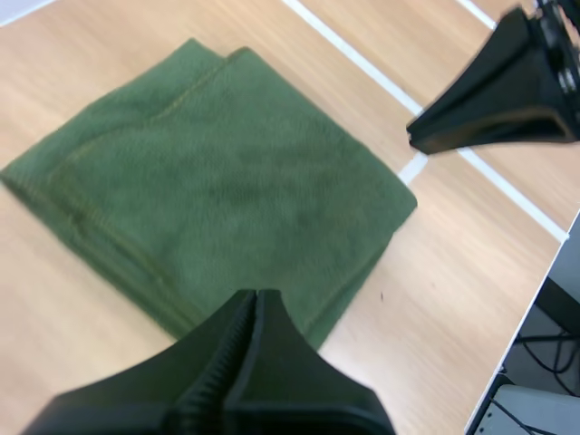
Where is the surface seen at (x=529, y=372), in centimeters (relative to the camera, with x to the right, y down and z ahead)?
(68.9, 46.6, 103.1)

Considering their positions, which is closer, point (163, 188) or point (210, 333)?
point (210, 333)

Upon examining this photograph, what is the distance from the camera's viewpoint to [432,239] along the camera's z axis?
28.4 cm

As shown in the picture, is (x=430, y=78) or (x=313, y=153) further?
(x=430, y=78)

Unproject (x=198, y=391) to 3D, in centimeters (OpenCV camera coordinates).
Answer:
(-1.6, 2.9, 5.8)

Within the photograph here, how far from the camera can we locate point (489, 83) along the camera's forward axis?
0.517 ft

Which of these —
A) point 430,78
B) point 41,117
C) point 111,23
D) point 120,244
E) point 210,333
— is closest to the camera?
point 210,333

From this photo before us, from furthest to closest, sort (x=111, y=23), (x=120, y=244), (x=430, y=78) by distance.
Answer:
1. (x=430, y=78)
2. (x=111, y=23)
3. (x=120, y=244)

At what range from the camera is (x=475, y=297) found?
0.906 feet

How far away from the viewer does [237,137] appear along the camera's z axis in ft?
0.850

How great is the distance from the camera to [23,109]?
24.5 centimetres

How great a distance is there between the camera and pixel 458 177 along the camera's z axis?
0.309 m

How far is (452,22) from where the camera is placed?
370 mm

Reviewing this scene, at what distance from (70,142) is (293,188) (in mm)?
152

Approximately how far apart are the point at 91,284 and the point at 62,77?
0.156 m

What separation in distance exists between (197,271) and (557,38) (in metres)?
0.214

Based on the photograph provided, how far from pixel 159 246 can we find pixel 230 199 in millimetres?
56

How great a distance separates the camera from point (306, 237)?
0.810 feet

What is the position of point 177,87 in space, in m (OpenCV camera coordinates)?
(-0.088, -0.095, 0.260)

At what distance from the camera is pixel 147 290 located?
21.2 centimetres

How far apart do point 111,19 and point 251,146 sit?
0.160 meters

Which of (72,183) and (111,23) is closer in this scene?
(72,183)

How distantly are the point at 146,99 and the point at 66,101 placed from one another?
0.193 feet
